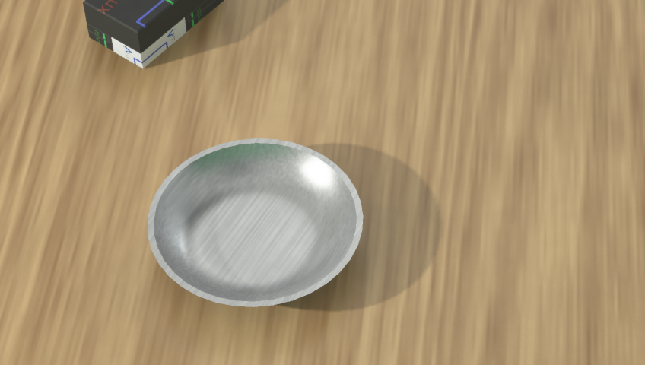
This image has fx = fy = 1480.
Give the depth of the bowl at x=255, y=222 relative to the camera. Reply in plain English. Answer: 0.704 m, roughly.
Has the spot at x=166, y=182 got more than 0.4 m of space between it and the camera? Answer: yes
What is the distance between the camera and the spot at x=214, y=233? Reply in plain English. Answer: Roughly 0.701 m from the viewpoint.
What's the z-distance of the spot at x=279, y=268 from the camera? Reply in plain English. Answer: 0.687 m or so.
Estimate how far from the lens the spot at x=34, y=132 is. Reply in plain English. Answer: It's 0.749 m away.
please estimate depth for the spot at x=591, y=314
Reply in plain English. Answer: Close to 0.672 m.
